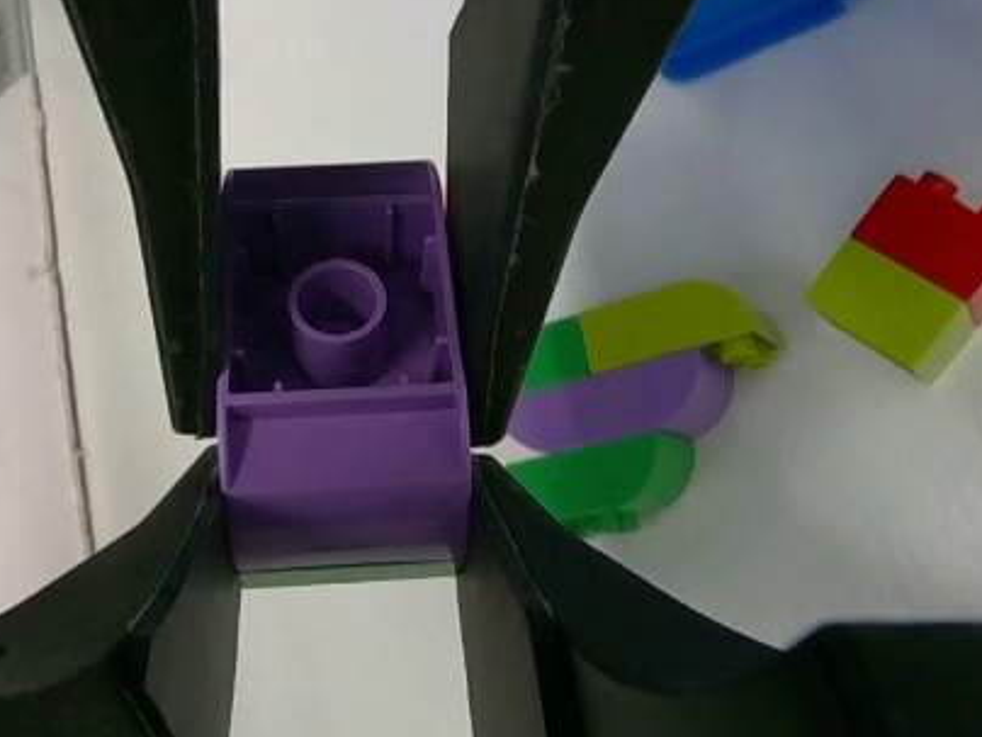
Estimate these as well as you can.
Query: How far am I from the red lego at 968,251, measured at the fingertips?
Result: 6.6 in
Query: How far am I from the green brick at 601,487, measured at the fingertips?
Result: 5.4 in
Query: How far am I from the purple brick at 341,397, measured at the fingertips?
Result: 1.2 in
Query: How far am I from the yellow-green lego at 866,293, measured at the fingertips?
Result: 6.2 in
